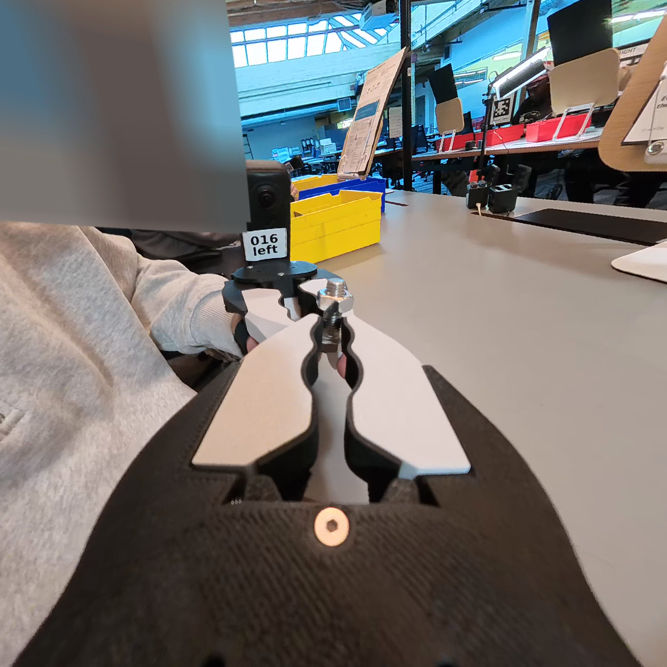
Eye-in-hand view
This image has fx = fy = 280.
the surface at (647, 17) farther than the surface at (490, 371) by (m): 4.318
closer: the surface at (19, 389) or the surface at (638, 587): surface at (638, 587)
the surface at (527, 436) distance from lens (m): 0.206
